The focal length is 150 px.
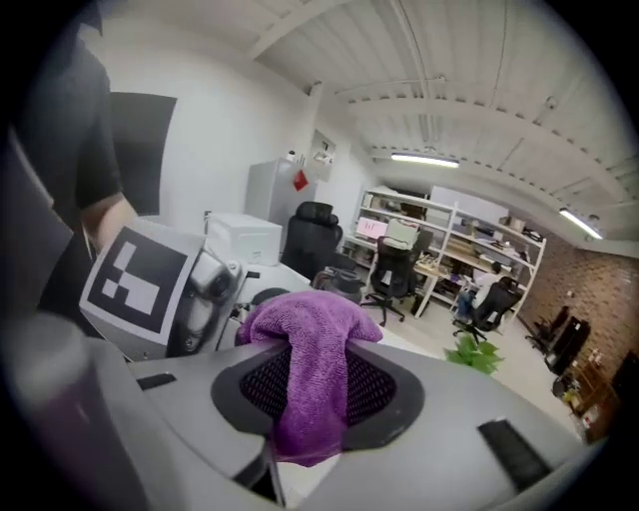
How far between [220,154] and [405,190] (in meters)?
4.435

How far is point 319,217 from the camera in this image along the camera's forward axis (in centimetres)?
119.1

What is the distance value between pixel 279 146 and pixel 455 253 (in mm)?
3270

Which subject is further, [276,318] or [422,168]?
[422,168]

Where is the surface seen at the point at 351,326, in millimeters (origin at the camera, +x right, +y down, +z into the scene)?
(22, 50, 103)

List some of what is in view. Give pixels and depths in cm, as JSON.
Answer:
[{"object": "cloth", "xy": [314, 349], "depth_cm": 8.5}]

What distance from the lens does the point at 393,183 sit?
3629mm

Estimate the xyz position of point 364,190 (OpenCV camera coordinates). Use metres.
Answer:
(0.972, -1.513, 3.120)

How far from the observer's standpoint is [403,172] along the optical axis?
118.18 inches

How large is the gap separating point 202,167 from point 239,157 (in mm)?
366

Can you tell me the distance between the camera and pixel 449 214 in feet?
8.146

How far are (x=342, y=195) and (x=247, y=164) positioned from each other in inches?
66.89

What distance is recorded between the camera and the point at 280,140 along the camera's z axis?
141.5 cm

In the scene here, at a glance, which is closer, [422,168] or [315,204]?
[315,204]

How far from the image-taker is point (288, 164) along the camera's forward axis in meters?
1.113

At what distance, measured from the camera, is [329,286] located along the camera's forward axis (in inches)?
19.99

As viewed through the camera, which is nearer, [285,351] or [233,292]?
[285,351]

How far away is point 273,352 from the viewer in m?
0.074
